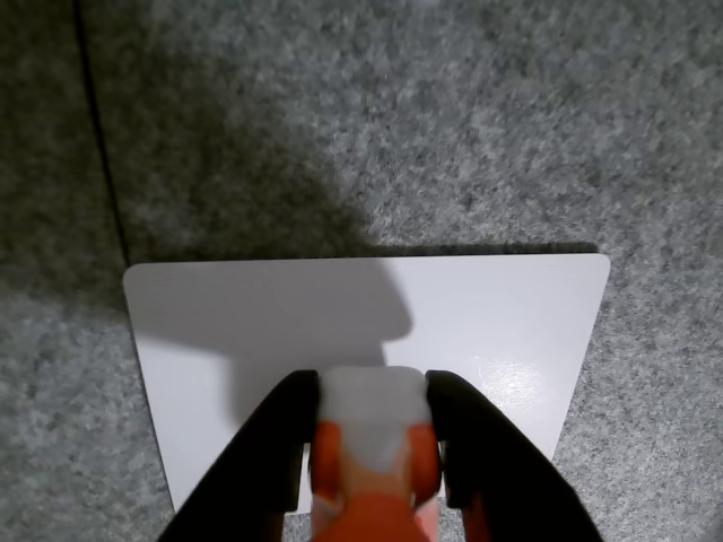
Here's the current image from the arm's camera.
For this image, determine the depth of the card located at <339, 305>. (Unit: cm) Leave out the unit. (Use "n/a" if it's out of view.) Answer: 10.9
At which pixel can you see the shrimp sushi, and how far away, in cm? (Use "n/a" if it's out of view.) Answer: n/a
